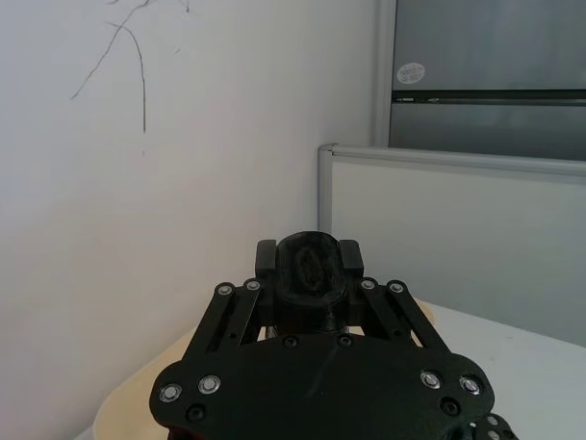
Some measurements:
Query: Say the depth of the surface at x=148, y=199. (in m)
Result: 0.469
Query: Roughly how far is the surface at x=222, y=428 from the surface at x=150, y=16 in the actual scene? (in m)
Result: 0.439
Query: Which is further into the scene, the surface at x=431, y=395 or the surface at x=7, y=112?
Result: surface at x=7, y=112
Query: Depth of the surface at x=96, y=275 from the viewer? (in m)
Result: 0.426
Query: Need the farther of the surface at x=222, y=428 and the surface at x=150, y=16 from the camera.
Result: surface at x=150, y=16
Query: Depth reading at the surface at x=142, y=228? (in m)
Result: 0.472
